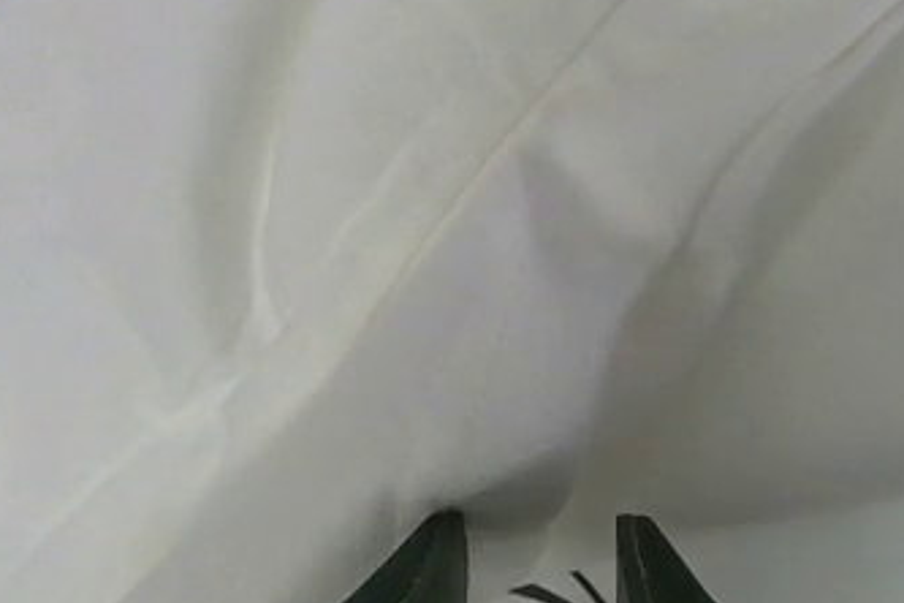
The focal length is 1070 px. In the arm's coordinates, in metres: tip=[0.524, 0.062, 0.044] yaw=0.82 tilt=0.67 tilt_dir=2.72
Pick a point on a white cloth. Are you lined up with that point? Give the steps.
White cloth: at (785, 142)
Going straight down, the gripper lands at: (577, 490)
Offset right in the picture ≈ 0.031 m
Offset up in the picture ≈ 0.053 m
Picture right, in the arm's axes = (cos(yaw), sin(yaw)) = (cos(0.82), sin(0.82)) = (0.682, 0.731)
Picture up, in the arm's axes = (-sin(yaw), cos(yaw)) = (-0.731, 0.682)
Move = offset right * picture right + offset up * picture up = 0.031 * (0.682, 0.731) + 0.053 * (-0.731, 0.682) = (-0.018, 0.059) m
New position = tip + move = (0.524, 0.062) + (-0.018, 0.059) = (0.506, 0.121) m
Distance to move = sqrt((-0.018)^2 + 0.059^2) = 0.062 m
Lined up (within 0.02 m)? 0.062 >= 0.02, so no
